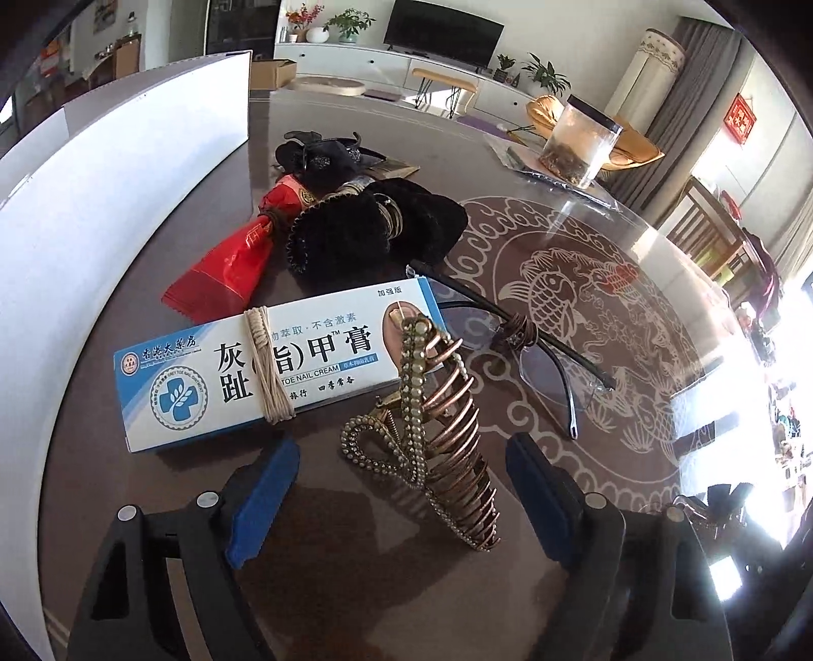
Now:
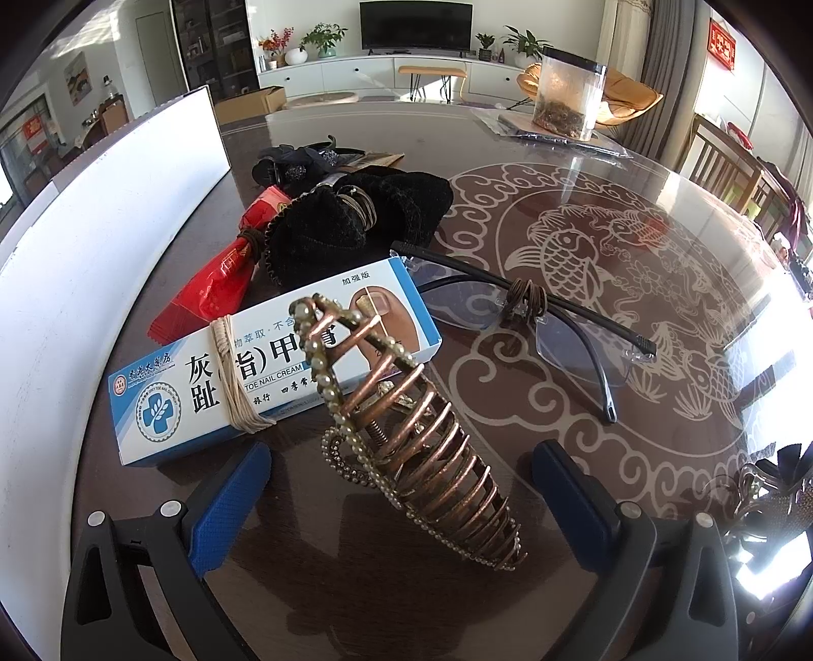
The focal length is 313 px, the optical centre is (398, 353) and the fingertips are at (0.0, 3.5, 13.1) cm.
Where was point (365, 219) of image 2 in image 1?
[391, 230]
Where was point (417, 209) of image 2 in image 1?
[441, 232]
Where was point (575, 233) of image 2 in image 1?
[560, 276]
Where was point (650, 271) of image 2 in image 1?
[617, 321]
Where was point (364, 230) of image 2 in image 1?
[388, 240]
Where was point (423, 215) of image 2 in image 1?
[444, 238]
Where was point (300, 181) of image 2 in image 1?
[320, 171]
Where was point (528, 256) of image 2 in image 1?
[518, 290]
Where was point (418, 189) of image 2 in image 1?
[443, 213]
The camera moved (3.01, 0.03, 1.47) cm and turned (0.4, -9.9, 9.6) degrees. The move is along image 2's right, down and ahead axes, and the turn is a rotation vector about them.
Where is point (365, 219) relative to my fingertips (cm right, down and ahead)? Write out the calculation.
Match in image 1: (391, 230)
Lens distortion: small
Corrected for the turn = (391, 230) rotated by (-0.4, 9.9, -9.6) degrees = (425, 230)
Shift in x = 425 − 365 = 60 px
Pixels from centre = 425 − 398 = 27 px
Depth = (focal length × move right − pixels from centre × move ahead) / shift = (313 × 3.01 − 27 × 1.47) / 60 = (942.13 − 39.69) / 60 = 902.44 / 60 = 15.0 cm
Right of the camera ≈ -1.7 cm
Down from the camera ≈ -6.9 cm
From the fingertips = (right, down, depth) − fingertips = (-1.7, -6.9, 15.0) − (0.0, 3.5, 13.1) = (-1.7, -10.4, 1.9) cm
Between the fingers? no
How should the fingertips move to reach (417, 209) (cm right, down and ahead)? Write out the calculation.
Match in image 1: (441, 232)
Lens distortion: small
Corrected for the turn = (441, 232) rotated by (-0.4, 9.9, -9.6) degrees = (476, 220)
Shift in x = 476 − 417 = 59 px
Pixels from centre = 476 − 398 = 78 px
Depth = (focal length × move right − pixels from centre × move ahead) / shift = (313 × 3.01 − 78 × 1.47) / 59 = (942.13 − 114.66) / 59 = 827.47 / 59 = 14.0 cm
Right of the camera ≈ 0.9 cm
Down from the camera ≈ -6.9 cm
From the fingertips = (right, down, depth) − fingertips = (0.9, -6.9, 14.0) − (0.0, 3.5, 13.1) = (0.9, -10.4, 0.9) cm
Between the fingers? no
